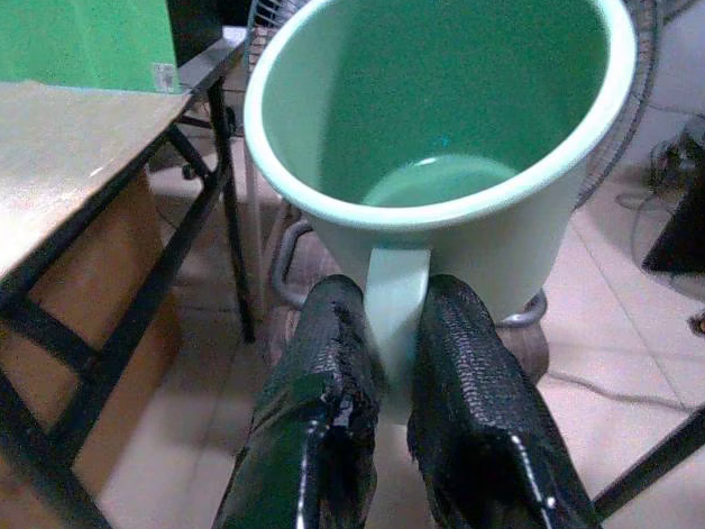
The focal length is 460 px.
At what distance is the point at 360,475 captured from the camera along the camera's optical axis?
0.065 metres

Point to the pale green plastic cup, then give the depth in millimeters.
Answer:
[443, 165], 165 millimeters

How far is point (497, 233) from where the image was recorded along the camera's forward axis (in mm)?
83

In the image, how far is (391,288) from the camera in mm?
84

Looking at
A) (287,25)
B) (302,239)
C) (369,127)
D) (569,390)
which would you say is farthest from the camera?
(569,390)

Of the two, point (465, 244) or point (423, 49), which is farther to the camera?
point (423, 49)

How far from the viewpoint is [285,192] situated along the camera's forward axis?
88 millimetres

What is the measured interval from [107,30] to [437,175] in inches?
15.43

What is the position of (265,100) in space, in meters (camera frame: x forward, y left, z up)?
(0.107, 0.020, 0.039)

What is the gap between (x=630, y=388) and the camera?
1.038 m

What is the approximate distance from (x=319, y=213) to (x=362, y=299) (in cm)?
1.8

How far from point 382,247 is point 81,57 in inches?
18.48

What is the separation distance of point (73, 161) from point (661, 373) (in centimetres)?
125.8

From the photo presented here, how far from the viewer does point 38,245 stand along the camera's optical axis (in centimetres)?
28.3

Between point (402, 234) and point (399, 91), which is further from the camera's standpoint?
point (399, 91)

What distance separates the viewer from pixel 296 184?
0.289ft

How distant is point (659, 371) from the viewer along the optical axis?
109.5cm

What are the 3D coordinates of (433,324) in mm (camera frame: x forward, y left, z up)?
(75, -13, -10)
